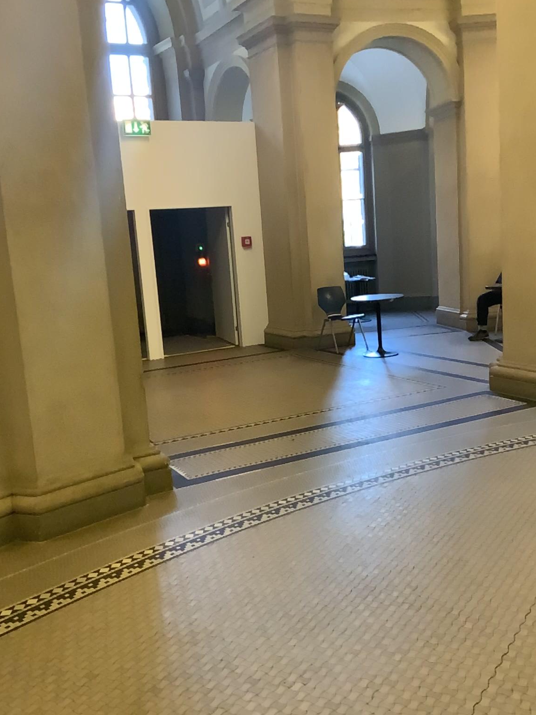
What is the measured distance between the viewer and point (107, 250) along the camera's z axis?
14.1ft

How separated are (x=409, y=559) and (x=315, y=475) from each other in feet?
4.27

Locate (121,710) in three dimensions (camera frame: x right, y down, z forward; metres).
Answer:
(-0.48, 1.17, 2.51)

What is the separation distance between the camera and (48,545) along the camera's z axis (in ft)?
13.0

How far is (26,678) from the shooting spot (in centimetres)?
273

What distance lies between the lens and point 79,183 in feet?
13.6

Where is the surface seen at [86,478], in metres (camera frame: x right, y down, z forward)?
(-1.04, 0.69, 4.31)

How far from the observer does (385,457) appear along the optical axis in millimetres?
4927

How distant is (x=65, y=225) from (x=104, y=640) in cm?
221

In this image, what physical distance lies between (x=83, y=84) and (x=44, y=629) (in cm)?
280

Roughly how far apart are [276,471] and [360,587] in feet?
5.31

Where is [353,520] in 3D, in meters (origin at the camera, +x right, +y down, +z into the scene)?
(0.46, 0.87, 3.97)

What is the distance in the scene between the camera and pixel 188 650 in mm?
2838

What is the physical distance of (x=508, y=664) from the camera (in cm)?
258

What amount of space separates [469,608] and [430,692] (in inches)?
22.9

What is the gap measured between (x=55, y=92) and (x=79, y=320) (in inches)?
48.6

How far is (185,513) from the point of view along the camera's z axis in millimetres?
4235

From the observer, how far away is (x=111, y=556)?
3.74m
